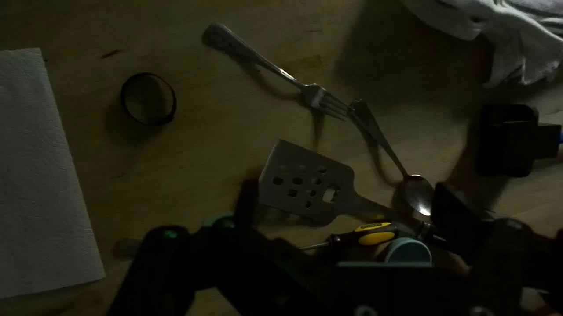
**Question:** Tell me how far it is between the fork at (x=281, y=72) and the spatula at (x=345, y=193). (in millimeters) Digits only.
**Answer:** 178

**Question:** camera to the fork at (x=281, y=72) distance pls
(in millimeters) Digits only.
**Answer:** 386

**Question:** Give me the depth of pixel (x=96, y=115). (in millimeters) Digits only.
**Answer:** 369

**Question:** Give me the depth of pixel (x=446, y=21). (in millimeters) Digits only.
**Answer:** 375

